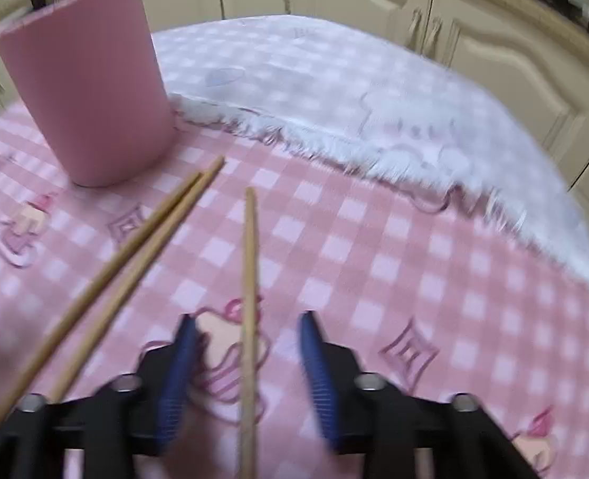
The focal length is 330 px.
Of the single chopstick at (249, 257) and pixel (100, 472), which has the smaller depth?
Looks like pixel (100, 472).
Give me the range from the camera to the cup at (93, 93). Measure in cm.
About 12.3 cm from the camera.
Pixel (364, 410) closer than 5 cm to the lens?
No.
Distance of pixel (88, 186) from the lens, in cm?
I'd estimate 16.4 cm.
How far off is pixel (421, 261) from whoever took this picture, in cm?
I'd say 14.8 cm.
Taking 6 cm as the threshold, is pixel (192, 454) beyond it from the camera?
Yes.
